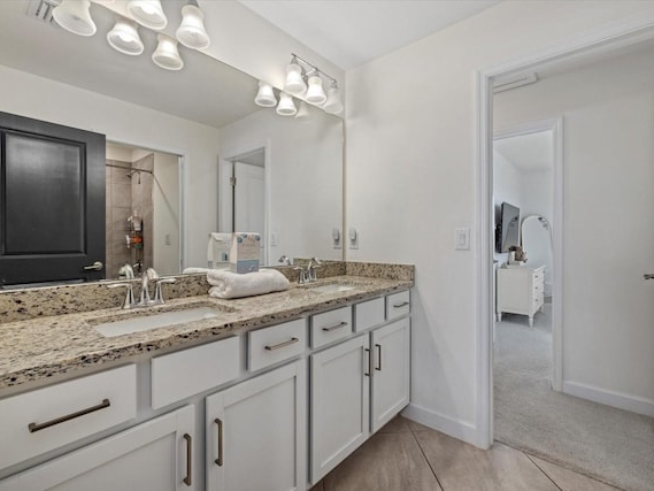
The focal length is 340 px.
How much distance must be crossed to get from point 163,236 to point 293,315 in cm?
71

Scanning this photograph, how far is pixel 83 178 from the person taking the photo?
1.29 metres

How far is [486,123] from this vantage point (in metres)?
1.76

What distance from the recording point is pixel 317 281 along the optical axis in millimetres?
2113

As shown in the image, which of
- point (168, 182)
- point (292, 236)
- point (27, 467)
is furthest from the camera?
point (292, 236)

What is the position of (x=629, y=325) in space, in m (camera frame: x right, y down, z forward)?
(1.97, 0.53, 2.14)

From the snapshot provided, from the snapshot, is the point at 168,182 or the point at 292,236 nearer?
the point at 168,182

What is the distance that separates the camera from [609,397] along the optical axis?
7.12 feet

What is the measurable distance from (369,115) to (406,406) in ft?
6.12

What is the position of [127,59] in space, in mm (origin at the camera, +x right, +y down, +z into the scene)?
(-810, -755, 1383)

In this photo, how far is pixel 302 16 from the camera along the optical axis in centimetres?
183

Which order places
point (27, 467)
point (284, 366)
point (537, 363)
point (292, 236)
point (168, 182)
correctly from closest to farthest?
1. point (27, 467)
2. point (284, 366)
3. point (168, 182)
4. point (292, 236)
5. point (537, 363)

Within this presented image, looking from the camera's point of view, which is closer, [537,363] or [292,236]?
[292,236]

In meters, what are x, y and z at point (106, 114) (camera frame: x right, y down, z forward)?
(-0.86, -0.51, 1.33)

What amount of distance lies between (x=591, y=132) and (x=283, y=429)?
2683 mm

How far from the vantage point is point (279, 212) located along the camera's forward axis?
6.76 feet

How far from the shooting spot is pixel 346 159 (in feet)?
7.72

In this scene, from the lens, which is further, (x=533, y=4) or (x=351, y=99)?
(x=351, y=99)

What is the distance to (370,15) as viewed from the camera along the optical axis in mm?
1812

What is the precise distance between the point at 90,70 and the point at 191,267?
861 mm

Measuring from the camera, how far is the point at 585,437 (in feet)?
5.95

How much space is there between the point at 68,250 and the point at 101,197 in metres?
0.23

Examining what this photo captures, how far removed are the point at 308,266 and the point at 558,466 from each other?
164 centimetres
